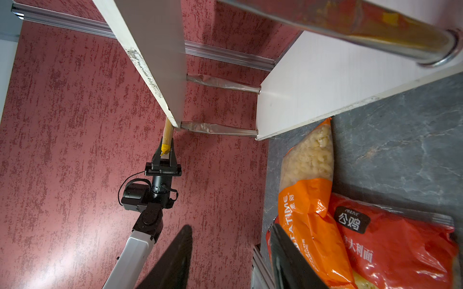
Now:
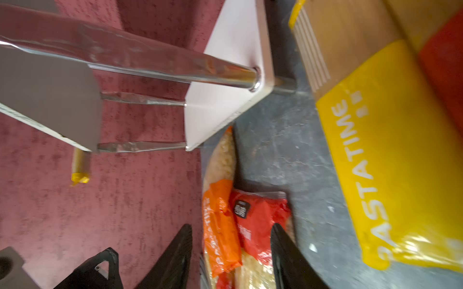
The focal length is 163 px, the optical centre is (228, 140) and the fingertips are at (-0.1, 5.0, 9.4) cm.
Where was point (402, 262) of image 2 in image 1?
out of view
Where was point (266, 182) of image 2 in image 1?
[394, 194]
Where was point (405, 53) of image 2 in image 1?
out of view
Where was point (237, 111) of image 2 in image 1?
[376, 96]
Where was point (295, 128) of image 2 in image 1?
out of view
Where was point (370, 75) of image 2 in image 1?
out of view
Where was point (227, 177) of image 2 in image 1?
[325, 176]
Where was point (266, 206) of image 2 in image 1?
[407, 227]
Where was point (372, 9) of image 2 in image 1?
out of view
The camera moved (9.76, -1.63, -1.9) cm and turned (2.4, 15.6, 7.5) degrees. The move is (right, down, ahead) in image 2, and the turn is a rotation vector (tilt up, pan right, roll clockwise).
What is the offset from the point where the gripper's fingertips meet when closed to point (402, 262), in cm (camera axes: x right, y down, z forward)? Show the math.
Same point in image 1: out of view, so can't triangulate
Depth ~ 11.8 cm
Right of the camera ~ 12.6 cm
Down from the camera ~ 8.3 cm
From the fingertips = (right, down, depth) - fingertips = (12.6, 8.3, 11.8) - (-0.1, 5.0, 9.4) = (12.7, 3.3, 2.4) cm
Between the fingers? no
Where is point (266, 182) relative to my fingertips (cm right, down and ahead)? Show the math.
Same point in image 1: (394, 194)
Lens distortion: small
With the camera's turn undone = (394, 194) rotated by (-2.4, -15.6, -7.5) degrees = (328, 175)
Shift in x = 328 - 266 = 62 px
Pixels from centre = 328 - 228 = 100 px
Depth = (focal length * move right - pixels from centre * move ahead) / shift = (163 * 9.76 - 100 * (-1.9)) / 62 = (1590.88 - (-190)) / 62 = 1780.88 / 62 = 28.7 cm
Right of the camera ~ 6.6 cm
Down from the camera ~ 6.9 cm
From the fingertips = (right, down, depth) - fingertips = (6.6, 6.9, 28.7) - (-0.1, 5.0, 9.4) = (6.7, 1.9, 19.3) cm
Between the fingers? no
